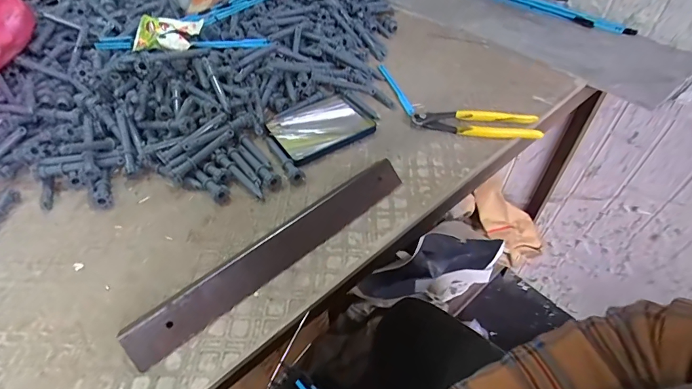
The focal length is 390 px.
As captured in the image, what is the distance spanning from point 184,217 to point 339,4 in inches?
19.41

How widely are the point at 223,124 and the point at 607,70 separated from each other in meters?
0.58

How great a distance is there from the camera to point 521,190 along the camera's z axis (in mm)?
1033

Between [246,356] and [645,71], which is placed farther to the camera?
[645,71]

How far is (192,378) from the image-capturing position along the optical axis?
1.043 ft

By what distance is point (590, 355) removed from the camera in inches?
12.41

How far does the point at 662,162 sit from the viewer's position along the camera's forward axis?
2.359 feet

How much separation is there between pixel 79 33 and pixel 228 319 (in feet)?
1.66

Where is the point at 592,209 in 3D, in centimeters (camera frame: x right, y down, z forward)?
(56.5, 3.4, 88.4)

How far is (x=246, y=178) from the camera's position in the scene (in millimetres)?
457

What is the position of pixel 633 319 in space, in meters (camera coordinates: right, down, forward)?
(0.240, 0.104, 0.322)

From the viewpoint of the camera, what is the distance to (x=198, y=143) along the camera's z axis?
47.1 cm

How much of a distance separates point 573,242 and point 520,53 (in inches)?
22.19

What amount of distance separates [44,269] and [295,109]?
344 mm

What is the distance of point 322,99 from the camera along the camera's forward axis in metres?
0.56

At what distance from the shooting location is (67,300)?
0.37m

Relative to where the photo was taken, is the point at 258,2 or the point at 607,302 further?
the point at 607,302

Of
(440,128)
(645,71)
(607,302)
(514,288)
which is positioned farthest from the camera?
(514,288)

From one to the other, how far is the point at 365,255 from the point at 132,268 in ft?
0.78

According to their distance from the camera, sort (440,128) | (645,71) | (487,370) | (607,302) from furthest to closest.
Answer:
(607,302) → (645,71) → (440,128) → (487,370)

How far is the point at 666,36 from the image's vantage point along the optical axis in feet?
1.98

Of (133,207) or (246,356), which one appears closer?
(246,356)

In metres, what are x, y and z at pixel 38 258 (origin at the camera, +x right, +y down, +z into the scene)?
(-0.319, 0.066, 0.400)
